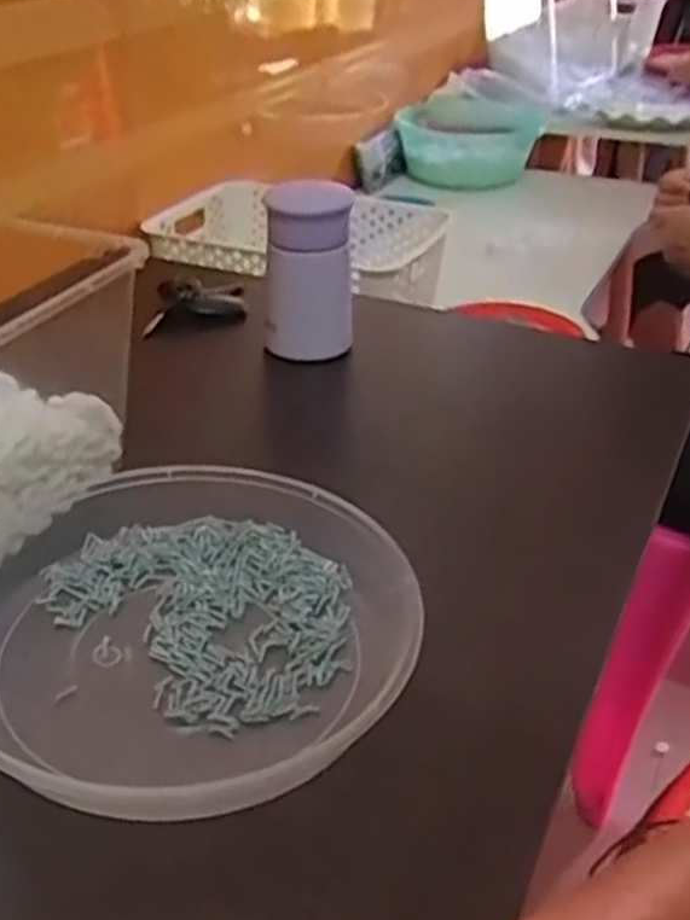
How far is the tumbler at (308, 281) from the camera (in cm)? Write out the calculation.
Edges: (307, 178), (307, 362)
Actual size ≈ 14.8 cm
Apparent size = 362 − 178 = 184 px
Focal length ≈ 920 px
Depth = focal length × actual size / apparent size = 920 × 14.8 / 184 = 74.0 cm
